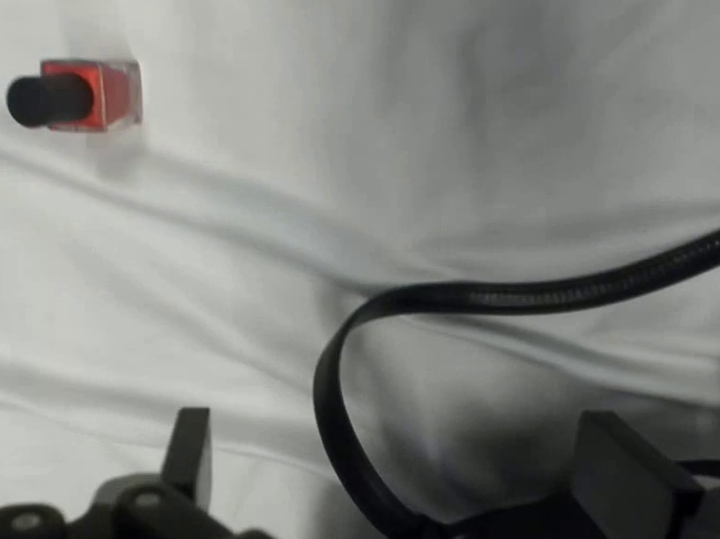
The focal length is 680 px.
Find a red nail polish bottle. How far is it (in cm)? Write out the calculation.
Position in the image: (83, 98)
Edges: (74, 59), (74, 131)
Size in pixels = 131 − 59 = 72 px
Actual size ≈ 2.9 cm
Distance from the camera = focal length × actual size / size in pixels = 680 × 2.9 / 72 = 27.4 cm
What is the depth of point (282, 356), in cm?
34.1
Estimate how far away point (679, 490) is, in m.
0.12
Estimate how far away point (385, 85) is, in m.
0.29
